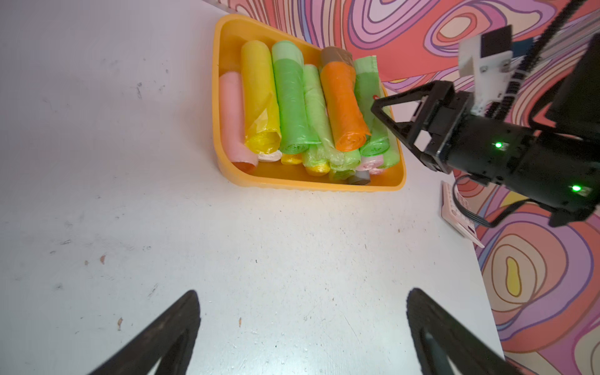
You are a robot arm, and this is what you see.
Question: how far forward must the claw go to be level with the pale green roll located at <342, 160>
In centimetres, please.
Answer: About 21.1 cm.

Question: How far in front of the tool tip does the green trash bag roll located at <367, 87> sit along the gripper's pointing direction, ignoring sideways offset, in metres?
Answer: About 0.296 m.

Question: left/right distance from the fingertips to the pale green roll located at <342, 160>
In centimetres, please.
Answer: Right by 5.8 cm.

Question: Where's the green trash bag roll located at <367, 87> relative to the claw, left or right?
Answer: Right.

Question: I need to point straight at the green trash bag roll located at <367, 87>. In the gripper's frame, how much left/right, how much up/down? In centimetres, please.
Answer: Right by 10.5 cm; up by 6.6 cm.

